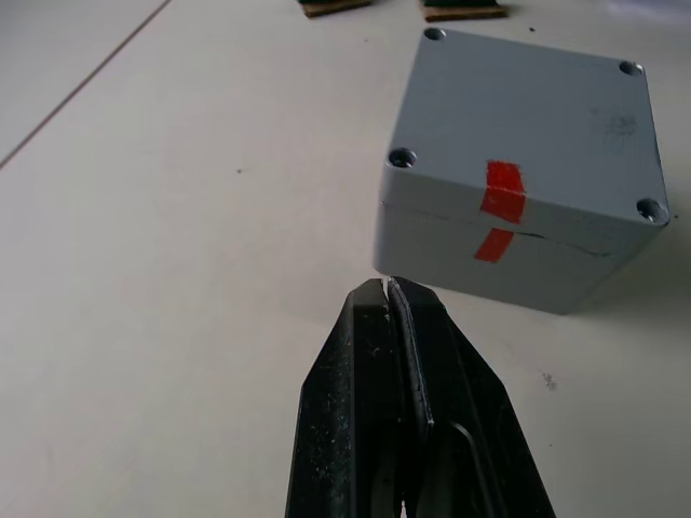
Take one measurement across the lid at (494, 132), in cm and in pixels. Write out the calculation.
True size ≈ 7.7 cm
Opposite edges: (399, 113), (660, 165)
Apparent size = sqrt((660 - 399)^2 + (165 - 113)^2) = 266 px
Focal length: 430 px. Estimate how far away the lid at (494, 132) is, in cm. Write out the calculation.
Distance = focal length * true size / apparent size = 430 * 7.7 / 266 = 12.4 cm
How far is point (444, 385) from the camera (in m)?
0.062
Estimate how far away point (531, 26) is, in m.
0.250
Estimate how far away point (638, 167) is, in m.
0.121
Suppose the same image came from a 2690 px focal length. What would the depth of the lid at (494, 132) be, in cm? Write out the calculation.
Distance = focal length * true size / apparent size = 2690 * 7.7 / 266 = 77.9 cm
